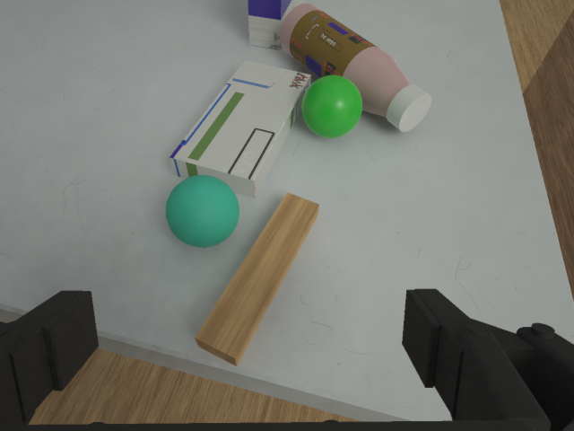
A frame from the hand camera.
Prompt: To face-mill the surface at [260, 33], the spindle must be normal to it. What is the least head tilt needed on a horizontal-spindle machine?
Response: 0 degrees

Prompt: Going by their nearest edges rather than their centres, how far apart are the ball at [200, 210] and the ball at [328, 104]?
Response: 8 cm

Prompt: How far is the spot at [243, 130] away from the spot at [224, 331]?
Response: 14 cm

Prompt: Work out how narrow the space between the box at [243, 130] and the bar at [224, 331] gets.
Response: 2 cm

